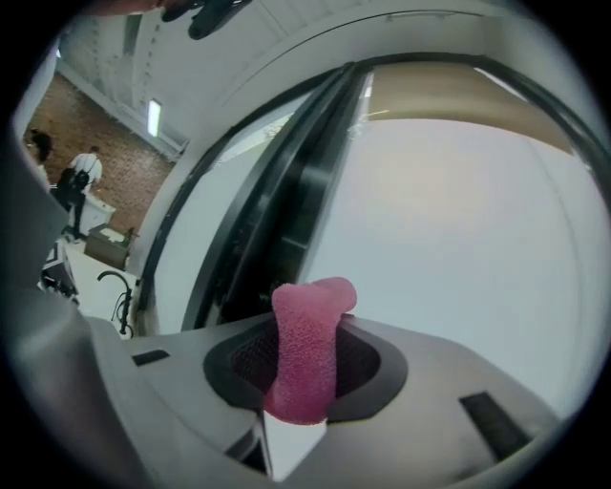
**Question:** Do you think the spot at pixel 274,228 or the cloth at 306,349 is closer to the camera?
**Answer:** It's the cloth at 306,349.

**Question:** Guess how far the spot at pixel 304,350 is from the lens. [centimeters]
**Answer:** I'd estimate 7.8 centimeters.

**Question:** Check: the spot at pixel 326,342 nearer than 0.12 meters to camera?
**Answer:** Yes.

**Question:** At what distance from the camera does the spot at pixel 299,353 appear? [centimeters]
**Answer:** Somewhere near 7.8 centimeters.

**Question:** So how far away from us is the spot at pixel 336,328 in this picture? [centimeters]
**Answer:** Approximately 8.8 centimeters.

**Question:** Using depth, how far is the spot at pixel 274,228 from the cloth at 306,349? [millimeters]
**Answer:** Just about 184 millimeters.

